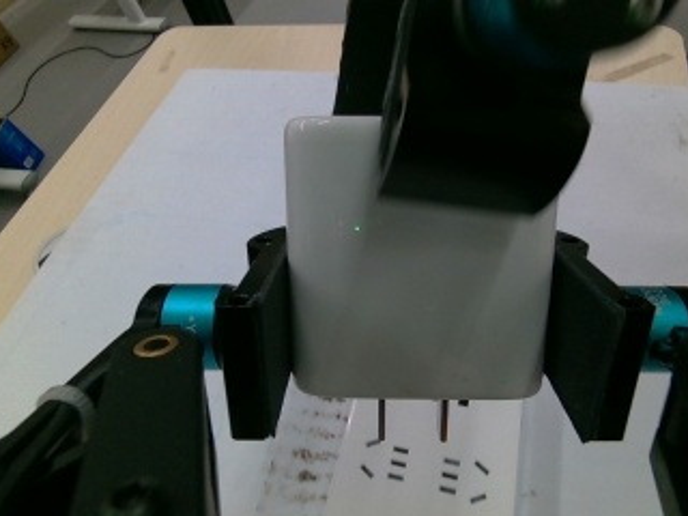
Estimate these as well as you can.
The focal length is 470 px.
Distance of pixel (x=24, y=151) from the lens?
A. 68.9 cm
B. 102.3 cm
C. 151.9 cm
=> C.
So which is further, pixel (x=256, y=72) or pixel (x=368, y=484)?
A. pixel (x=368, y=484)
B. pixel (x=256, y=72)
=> B.
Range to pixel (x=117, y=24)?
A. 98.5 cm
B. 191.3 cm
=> B.
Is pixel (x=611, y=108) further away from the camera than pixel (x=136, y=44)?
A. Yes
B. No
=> B.
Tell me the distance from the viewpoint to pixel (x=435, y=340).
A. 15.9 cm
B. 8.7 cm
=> B.
